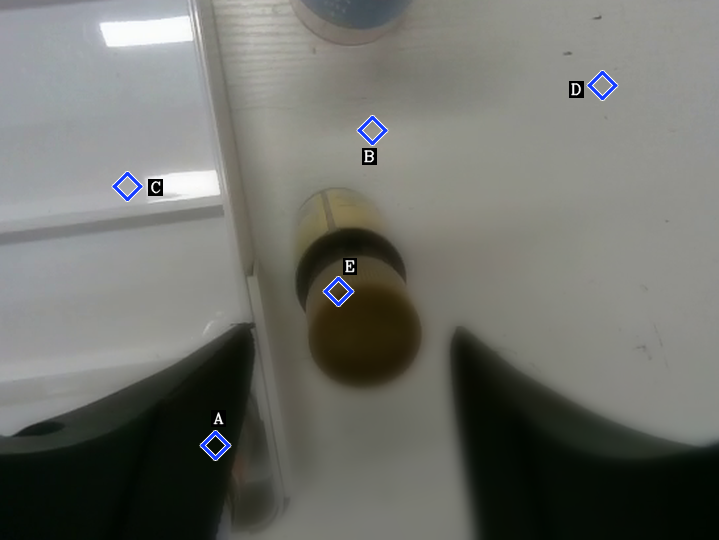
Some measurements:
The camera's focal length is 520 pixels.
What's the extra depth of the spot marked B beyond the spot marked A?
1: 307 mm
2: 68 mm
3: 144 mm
3
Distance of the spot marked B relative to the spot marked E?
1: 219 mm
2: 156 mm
2
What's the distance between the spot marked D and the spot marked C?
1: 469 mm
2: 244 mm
2
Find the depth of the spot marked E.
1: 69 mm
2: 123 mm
2
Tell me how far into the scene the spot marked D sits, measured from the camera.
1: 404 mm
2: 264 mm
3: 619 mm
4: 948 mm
2
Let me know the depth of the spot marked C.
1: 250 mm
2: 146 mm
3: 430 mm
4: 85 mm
1
